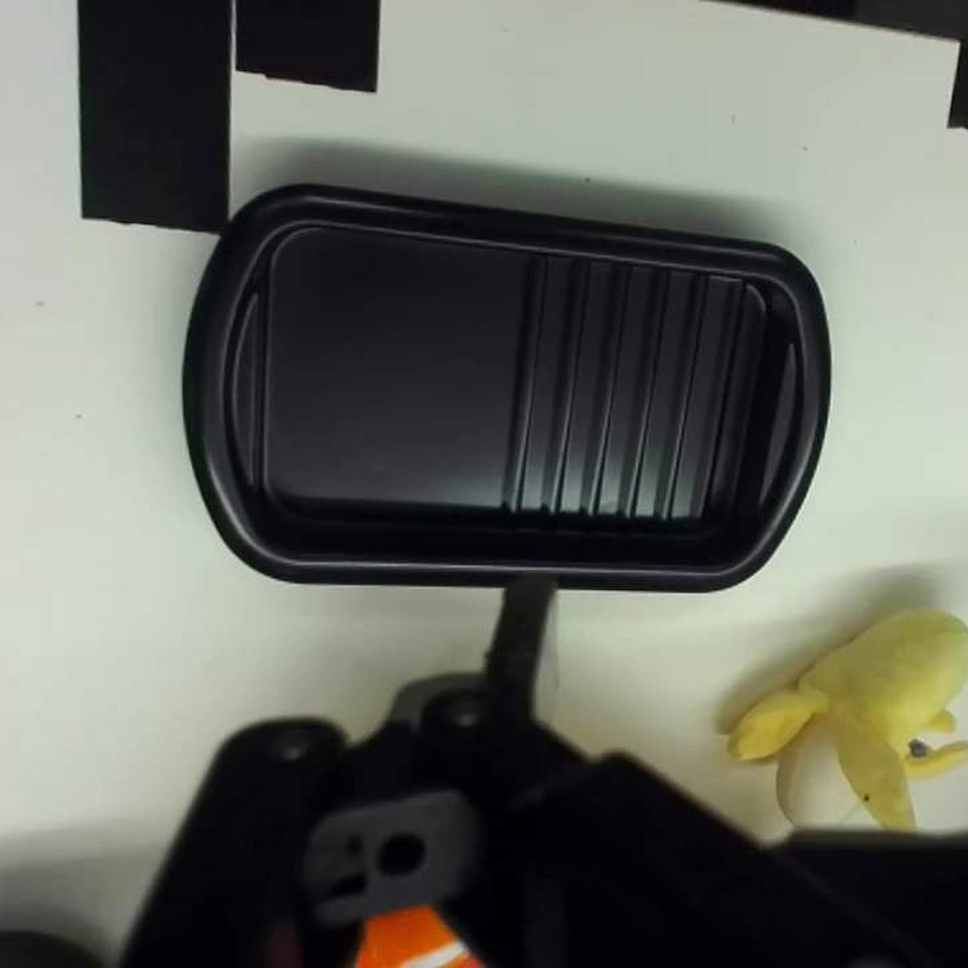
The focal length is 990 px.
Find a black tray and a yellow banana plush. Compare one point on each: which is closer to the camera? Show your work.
Black tray: at (506, 391), depth ≈ 41.7 cm
Yellow banana plush: at (882, 687), depth ≈ 45.9 cm
Compare the depths: 41.7 < 45.9
Closer to the camera: black tray
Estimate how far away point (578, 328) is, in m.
0.416
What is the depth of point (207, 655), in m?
0.426
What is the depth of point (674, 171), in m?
0.409
